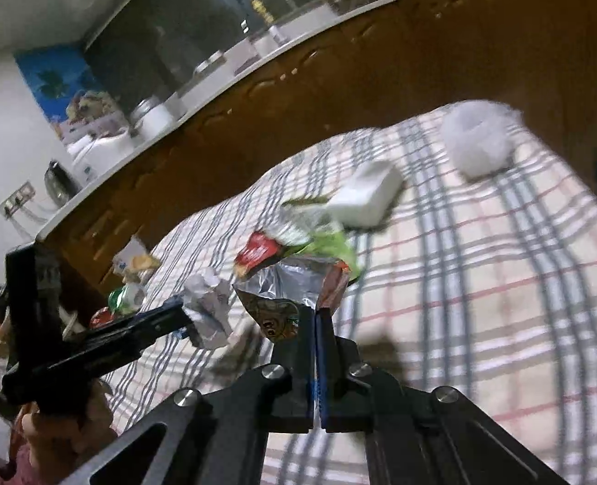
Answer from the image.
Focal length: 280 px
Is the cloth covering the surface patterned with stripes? Yes, it is.
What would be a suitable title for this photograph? Gripper Collecting Litter from a Covered Table
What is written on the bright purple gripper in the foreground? The gripper in the foreground is black, not bright purple, and no writing is legible on it.
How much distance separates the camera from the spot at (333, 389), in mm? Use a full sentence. The estimated depth of the spot at (333, 389) from the camera is 75mm.
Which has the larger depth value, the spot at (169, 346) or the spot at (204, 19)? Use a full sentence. Of the spot at (169, 346) and the spot at (204, 19), the camera is farther from the spot at (204, 19).
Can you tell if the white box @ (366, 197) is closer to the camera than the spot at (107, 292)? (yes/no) yes
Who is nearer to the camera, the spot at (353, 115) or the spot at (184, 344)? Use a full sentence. Of the spot at (353, 115) and the spot at (184, 344), the one in front from the camera's view is the spot at (184, 344).
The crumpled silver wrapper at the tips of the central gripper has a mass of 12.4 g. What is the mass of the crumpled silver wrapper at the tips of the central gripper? 12.4 g
